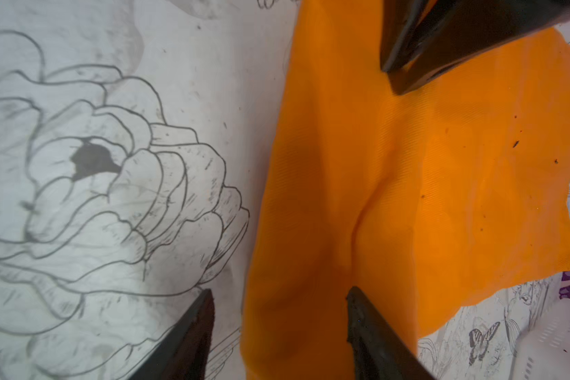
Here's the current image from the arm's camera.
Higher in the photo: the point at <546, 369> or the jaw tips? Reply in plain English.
In the photo, the jaw tips appear higher than the point at <546, 369>.
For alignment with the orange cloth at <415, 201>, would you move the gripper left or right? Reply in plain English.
The orange cloth at <415, 201> lies to the gripper's right.
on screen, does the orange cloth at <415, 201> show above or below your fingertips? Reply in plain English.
In the image, the orange cloth at <415, 201> is above the fingertips.
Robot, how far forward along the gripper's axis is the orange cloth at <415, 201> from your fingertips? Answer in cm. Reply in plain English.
Along the tool axis, the orange cloth at <415, 201> sits beyond the tool tip by 5.4 cm.
